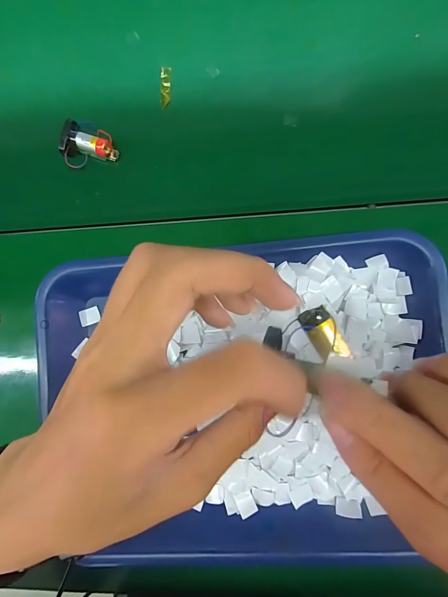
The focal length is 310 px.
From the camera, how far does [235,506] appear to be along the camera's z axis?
0.265m

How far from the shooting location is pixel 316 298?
25.9 cm

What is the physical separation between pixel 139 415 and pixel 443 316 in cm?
24.6

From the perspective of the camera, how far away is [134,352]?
102mm

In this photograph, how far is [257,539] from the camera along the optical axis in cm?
25.3

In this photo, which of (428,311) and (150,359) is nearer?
(150,359)

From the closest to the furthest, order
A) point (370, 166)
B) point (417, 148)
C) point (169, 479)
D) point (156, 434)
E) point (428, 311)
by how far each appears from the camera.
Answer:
point (156, 434), point (169, 479), point (428, 311), point (417, 148), point (370, 166)

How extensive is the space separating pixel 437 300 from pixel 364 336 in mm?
60

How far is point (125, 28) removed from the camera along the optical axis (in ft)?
1.017

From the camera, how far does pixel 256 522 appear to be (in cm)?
25.9

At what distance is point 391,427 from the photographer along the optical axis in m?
0.105

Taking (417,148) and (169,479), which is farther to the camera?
(417,148)

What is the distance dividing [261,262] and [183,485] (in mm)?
93

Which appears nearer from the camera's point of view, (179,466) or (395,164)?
(179,466)

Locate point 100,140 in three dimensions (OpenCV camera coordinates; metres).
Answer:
(-0.115, -0.147, 0.288)

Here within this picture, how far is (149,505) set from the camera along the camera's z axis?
116 millimetres

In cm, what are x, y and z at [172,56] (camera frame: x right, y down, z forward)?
(-5.0, -23.4, 30.1)

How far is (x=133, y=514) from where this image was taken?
0.115 metres

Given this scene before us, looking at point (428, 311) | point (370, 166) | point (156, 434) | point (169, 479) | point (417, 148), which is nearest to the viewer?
point (156, 434)

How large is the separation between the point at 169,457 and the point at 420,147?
16.70 inches

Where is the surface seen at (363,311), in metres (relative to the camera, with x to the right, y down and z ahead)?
(0.117, 0.011, 0.259)

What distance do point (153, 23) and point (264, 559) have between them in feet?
1.614

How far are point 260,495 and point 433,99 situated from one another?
0.445 meters
